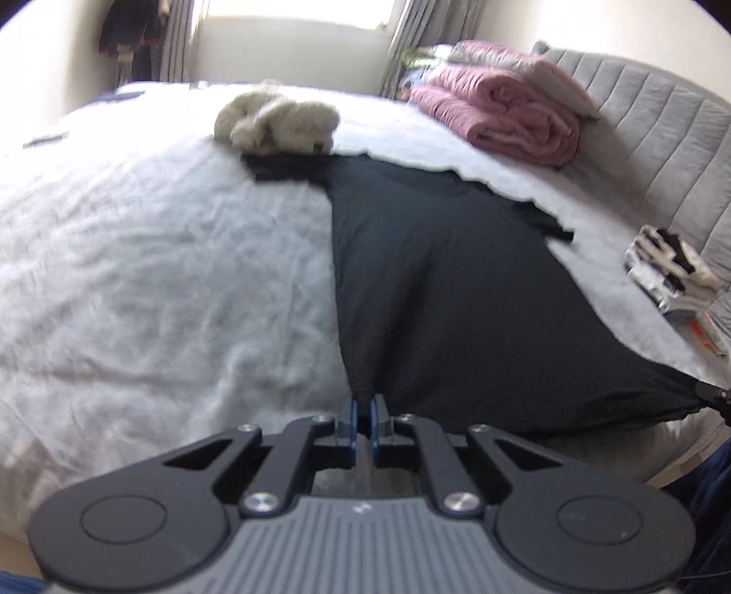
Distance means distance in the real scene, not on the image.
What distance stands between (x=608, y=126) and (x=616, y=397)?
4.116ft

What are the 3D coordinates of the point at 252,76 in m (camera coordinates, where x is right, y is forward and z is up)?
(-0.790, 1.927, 1.792)

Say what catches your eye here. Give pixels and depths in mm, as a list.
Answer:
- grey bedspread [160,274]: 274 mm
- black cotton T-shirt [439,274]: 347 mm

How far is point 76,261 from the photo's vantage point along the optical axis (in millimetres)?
259

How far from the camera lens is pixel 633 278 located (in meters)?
0.536

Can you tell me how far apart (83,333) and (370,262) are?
273 mm

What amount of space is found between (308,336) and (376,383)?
2.61 inches

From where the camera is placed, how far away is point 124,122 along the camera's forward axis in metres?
0.652

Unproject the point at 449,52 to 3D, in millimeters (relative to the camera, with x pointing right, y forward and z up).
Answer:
(513, 1489, 1576)

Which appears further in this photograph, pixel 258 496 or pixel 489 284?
pixel 489 284

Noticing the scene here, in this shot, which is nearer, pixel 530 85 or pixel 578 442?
pixel 578 442

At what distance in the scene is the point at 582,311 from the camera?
35.5 cm

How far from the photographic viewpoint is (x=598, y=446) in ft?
0.756

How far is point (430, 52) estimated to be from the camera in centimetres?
165.8

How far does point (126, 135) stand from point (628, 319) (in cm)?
105.2

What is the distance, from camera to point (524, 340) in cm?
29.3

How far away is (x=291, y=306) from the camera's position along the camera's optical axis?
0.281m

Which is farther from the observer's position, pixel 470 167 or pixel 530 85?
pixel 530 85
